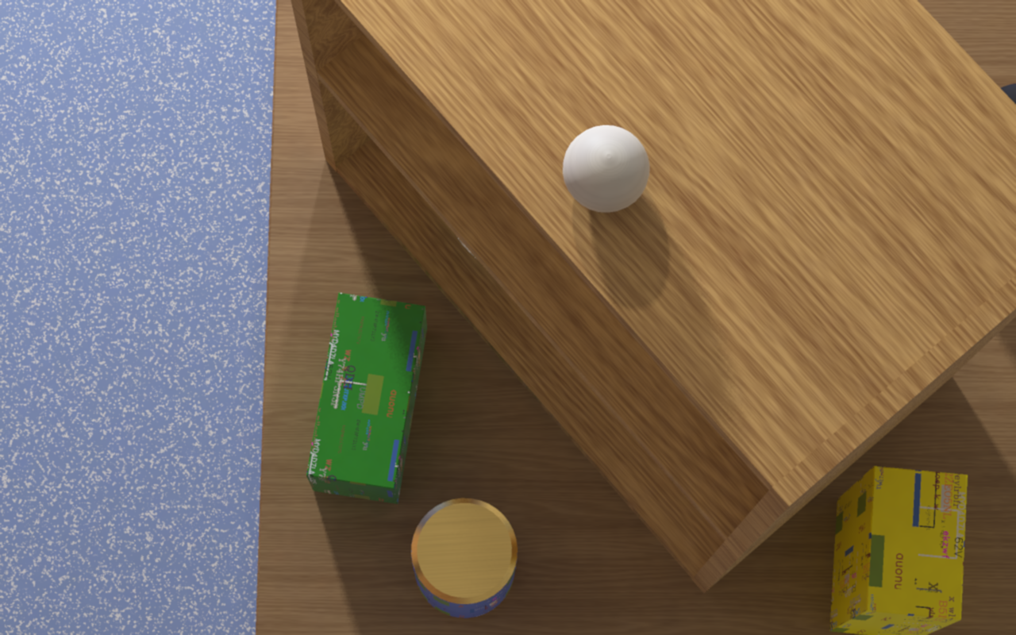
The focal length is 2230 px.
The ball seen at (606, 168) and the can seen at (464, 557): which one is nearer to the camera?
the ball
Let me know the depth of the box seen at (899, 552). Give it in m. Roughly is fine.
1.5 m
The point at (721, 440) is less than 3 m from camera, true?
yes
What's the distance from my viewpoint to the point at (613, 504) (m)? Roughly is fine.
1.7 m
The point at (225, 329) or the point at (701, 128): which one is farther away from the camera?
the point at (225, 329)
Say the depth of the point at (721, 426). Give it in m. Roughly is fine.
1.2 m
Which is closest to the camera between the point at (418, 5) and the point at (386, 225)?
the point at (418, 5)
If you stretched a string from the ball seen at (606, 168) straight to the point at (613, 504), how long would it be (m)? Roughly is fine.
0.5 m
